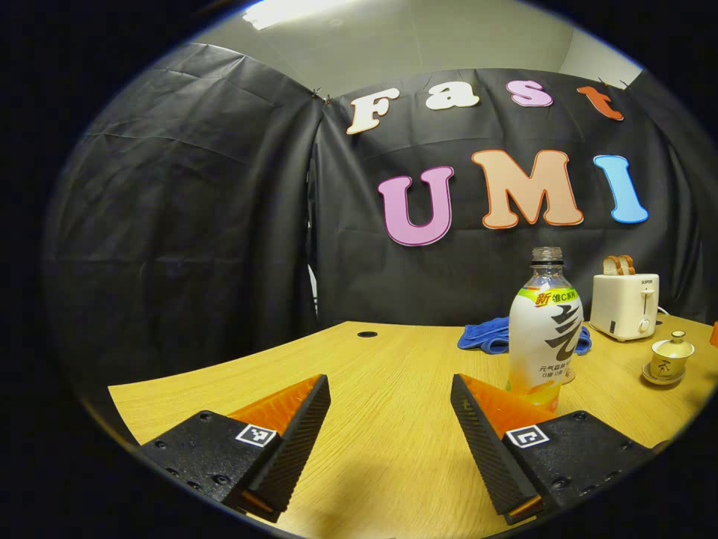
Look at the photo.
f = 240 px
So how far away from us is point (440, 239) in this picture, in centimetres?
85.9 centimetres
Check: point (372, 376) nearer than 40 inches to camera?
Yes
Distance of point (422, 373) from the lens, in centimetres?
45.8 centimetres
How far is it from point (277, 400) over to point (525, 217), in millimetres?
897 millimetres
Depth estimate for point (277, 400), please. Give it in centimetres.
10.5 centimetres
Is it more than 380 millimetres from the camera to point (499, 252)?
Yes
